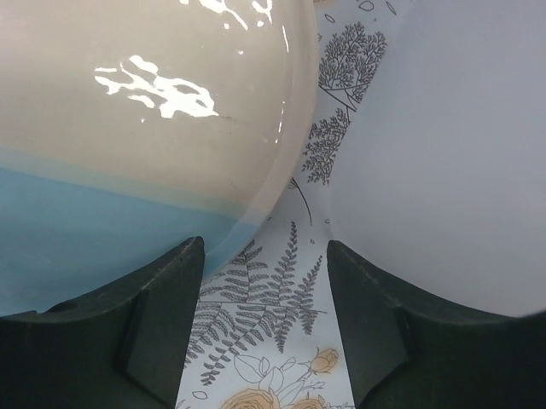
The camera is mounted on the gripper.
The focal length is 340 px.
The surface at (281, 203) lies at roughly 0.17 metres from the camera.
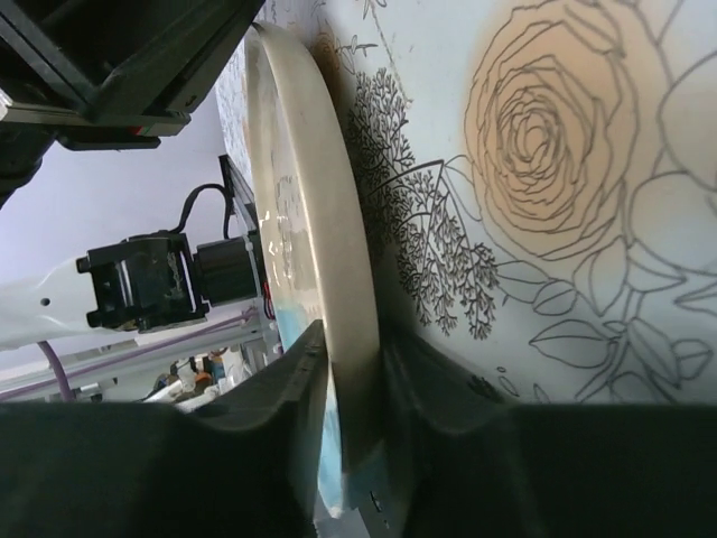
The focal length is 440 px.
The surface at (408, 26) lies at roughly 0.10 metres from the camera.
